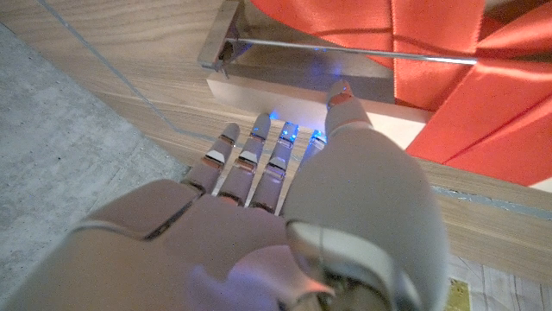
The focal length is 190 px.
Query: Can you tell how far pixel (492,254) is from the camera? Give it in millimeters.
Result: Close to 327 millimeters.
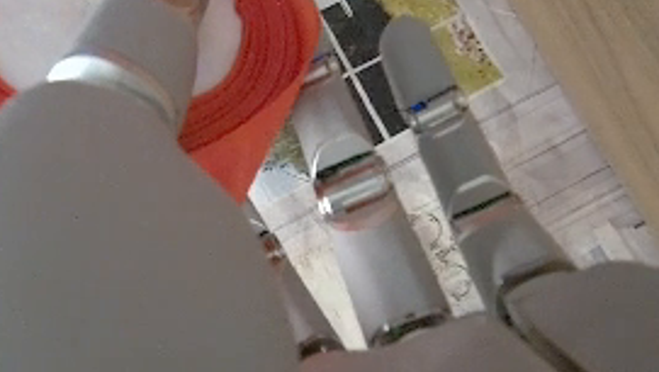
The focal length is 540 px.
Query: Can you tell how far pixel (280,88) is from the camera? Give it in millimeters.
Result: Close to 118 millimeters.
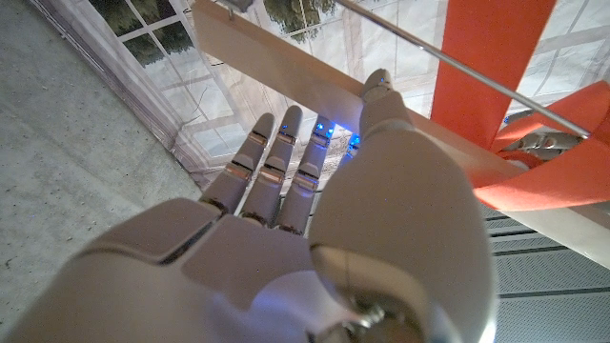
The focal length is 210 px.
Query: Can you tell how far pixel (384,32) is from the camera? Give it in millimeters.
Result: Close to 471 millimeters.
